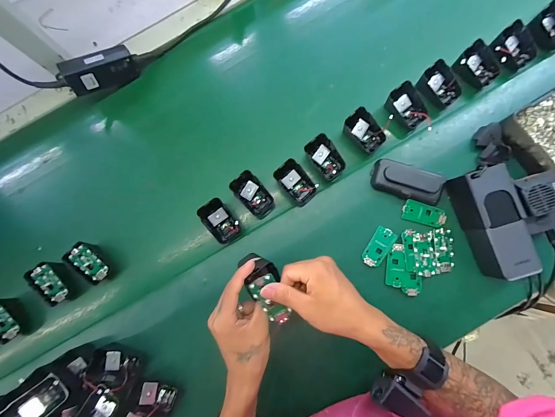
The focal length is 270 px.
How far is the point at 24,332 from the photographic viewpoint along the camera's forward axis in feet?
1.459

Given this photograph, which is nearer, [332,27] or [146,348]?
[146,348]

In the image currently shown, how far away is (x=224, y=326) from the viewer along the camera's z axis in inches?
11.91

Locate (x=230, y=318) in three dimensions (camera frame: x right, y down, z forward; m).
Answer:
(-0.054, 0.124, 0.303)

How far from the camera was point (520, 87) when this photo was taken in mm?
446

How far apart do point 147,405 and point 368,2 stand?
832 mm

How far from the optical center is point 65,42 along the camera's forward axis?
0.481 meters

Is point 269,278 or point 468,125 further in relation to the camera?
point 468,125

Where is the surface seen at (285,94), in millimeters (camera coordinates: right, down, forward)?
(20, -293, 688)

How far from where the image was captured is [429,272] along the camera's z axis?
1.330ft

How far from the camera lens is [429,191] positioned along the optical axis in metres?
0.410

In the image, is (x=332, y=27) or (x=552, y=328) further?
(x=552, y=328)

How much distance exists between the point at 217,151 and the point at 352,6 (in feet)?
1.421

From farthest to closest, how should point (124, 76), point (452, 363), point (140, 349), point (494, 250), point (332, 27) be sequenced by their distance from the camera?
point (332, 27), point (124, 76), point (140, 349), point (494, 250), point (452, 363)

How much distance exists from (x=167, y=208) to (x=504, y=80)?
27.28 inches

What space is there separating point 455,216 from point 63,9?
2.565ft

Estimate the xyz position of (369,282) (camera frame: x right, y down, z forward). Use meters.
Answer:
(0.142, 0.114, 0.413)

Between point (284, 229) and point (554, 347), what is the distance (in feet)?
4.147

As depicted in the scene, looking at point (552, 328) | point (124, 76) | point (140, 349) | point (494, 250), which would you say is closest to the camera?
point (494, 250)

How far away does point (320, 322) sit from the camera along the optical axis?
299 mm

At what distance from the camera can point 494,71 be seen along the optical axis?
0.445 meters

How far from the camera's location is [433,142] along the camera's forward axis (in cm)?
44.5

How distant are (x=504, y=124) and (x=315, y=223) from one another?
327 mm
